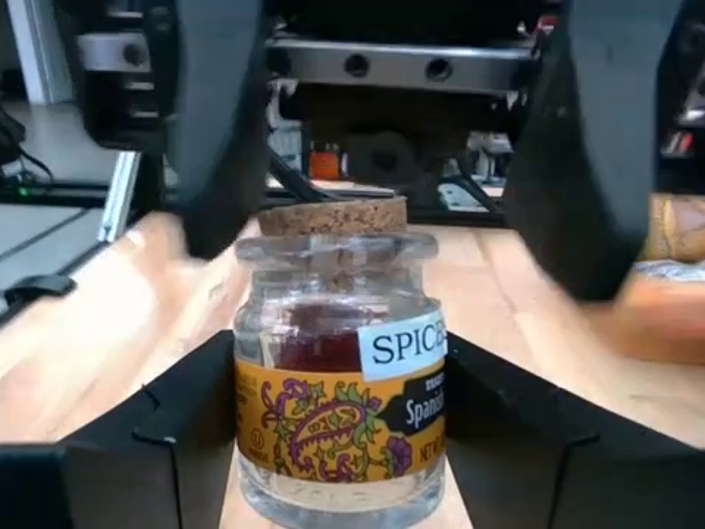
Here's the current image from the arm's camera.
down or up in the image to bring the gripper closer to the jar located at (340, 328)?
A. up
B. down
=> A
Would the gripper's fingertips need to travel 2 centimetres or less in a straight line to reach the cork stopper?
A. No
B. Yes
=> A
